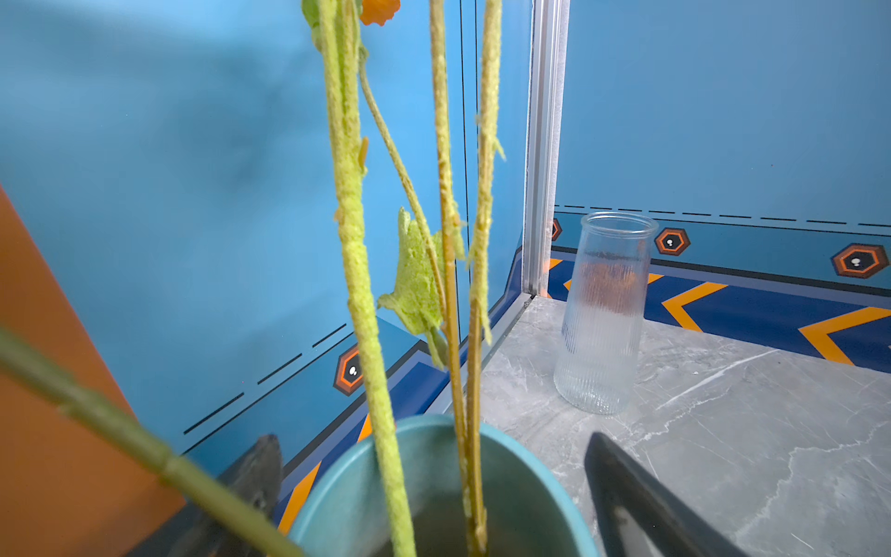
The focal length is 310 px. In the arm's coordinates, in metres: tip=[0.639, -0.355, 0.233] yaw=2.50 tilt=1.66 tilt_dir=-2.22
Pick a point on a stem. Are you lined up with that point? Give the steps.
Stem: pixel (242, 521)
Spot straight below the gripper: (431, 453)
Gap right in the image ≈ -0.034 m
Gap up in the image ≈ -0.029 m
Image right, in the arm's axes = (cos(yaw), sin(yaw)) = (cos(2.50), sin(2.50)) = (-0.801, 0.598)
Image up, in the arm's axes = (-sin(yaw), cos(yaw)) = (-0.598, -0.801)
Move = gap right × image right + gap up × image up = -0.034 × (-0.801, 0.598) + (-0.029) × (-0.598, -0.801) = (0.045, 0.003) m
Target = tip + move = (0.639, -0.355) + (0.045, 0.003) = (0.684, -0.352) m
Length of the move = √(0.045² + 0.003²) = 0.045 m
Lined up (within 0.02 m)? 0.045 ≥ 0.02, so no
